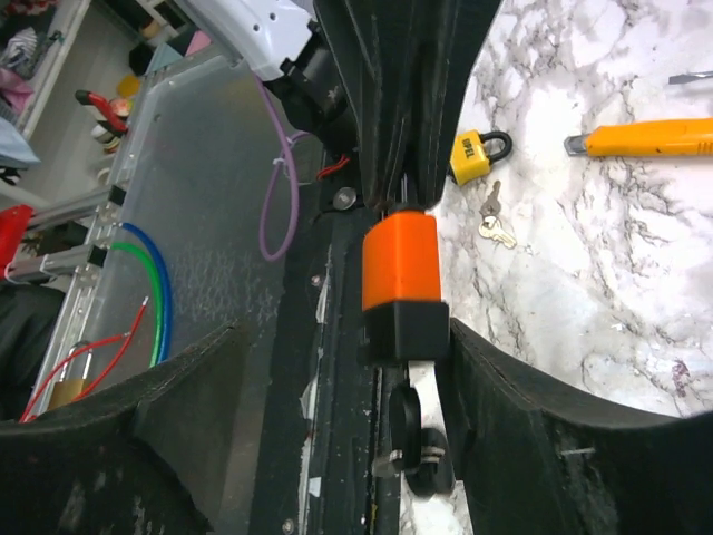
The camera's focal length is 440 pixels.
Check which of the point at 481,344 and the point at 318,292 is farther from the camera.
point at 318,292

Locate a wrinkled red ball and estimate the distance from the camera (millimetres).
Not in the image.

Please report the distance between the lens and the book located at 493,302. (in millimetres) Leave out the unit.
Not in this picture.

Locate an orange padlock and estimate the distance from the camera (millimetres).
401,262, 115 millimetres

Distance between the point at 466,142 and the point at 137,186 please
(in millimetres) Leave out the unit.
587

